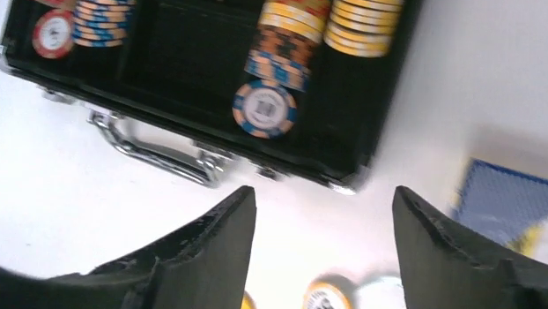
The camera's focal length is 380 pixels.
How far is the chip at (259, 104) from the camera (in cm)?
25.5
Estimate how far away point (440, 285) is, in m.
0.093
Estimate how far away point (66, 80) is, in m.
0.274
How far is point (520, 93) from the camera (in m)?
0.243
